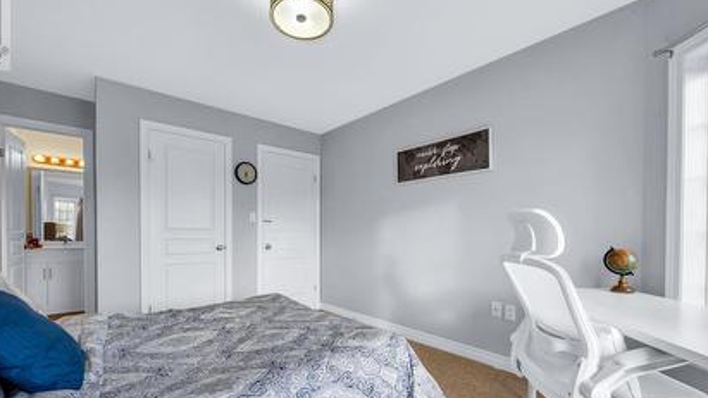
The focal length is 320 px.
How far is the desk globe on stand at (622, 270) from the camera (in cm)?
174.0
